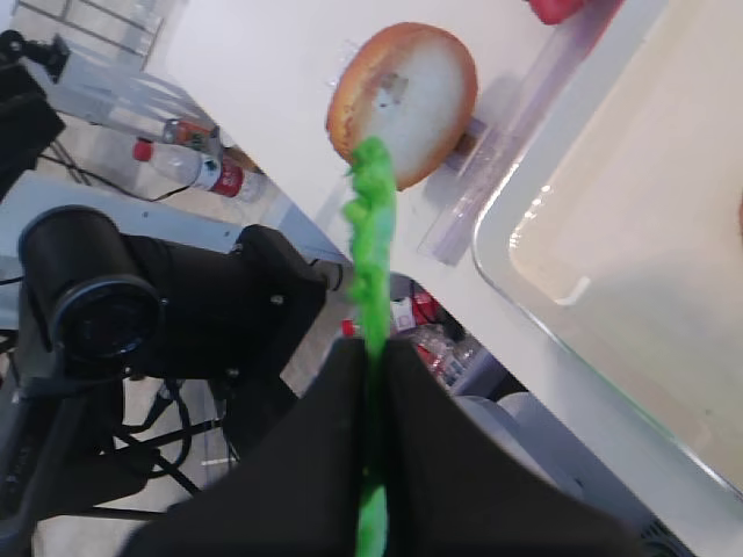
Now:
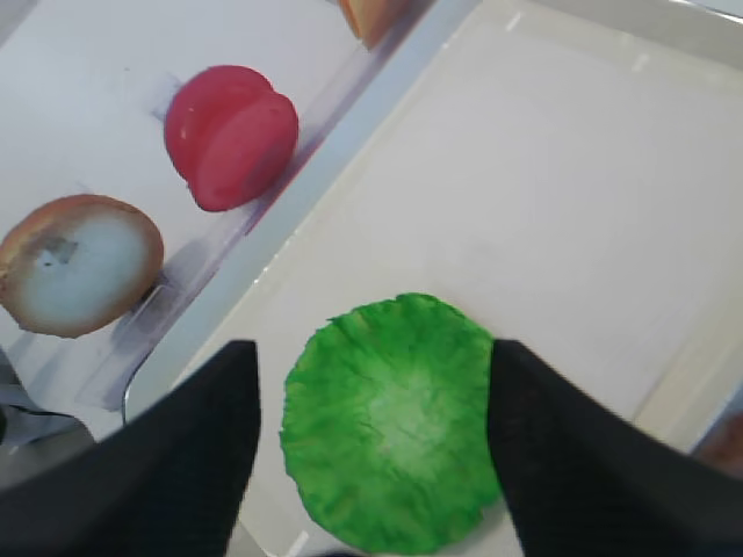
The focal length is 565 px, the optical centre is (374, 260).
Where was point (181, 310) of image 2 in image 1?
[516, 146]
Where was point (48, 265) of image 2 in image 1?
[383, 106]
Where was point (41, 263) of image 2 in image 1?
[377, 105]
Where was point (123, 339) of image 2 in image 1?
[442, 194]
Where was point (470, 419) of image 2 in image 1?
out of view
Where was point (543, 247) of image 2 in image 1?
out of view
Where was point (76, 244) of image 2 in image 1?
[406, 80]
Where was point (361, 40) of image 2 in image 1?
out of view
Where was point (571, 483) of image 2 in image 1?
on the gripper
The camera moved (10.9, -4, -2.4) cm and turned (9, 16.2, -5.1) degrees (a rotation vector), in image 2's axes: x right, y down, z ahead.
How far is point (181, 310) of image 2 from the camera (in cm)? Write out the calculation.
In image 1: (516, 146)
Lens distortion: small
With the camera's turn undone = (516, 146) rotated by (-9, -16.2, 5.1) degrees = (357, 244)
Disparity in x = 357 - 181 = 176 px
Pixels from centre = 357 - 374 = -17 px
Depth = (focal length × move right - pixels from centre × move ahead) / disparity = (565 × 10.9 - (-17) × (-2.4)) / 176 = (6158.5 - 40.8) / 176 = 6117.7 / 176 = 34.8 cm
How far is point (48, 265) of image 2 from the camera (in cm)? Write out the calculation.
In image 1: (383, 106)
Lens distortion: small
With the camera's turn undone = (383, 106) rotated by (-9, -16.2, 5.1) degrees = (232, 189)
Disparity in x = 232 - 48 = 184 px
Pixels from centre = 232 - 374 = -142 px
Depth = (focal length × move right - pixels from centre × move ahead) / disparity = (565 × 10.9 - (-142) × (-2.4)) / 184 = (6158.5 - 340.8) / 184 = 5817.7 / 184 = 31.6 cm
